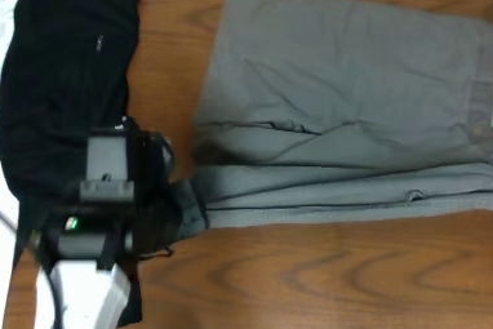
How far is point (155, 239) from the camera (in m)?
0.63
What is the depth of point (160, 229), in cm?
62.9
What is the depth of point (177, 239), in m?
0.68
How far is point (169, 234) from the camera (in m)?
0.66
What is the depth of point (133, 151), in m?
0.58
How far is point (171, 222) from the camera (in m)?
0.65
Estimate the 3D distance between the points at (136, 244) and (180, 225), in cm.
15.0
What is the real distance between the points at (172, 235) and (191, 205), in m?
0.04
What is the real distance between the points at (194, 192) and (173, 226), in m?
0.04
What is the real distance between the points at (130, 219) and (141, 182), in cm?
7.5
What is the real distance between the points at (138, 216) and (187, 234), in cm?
14.5
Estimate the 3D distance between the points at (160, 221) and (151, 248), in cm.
7.3
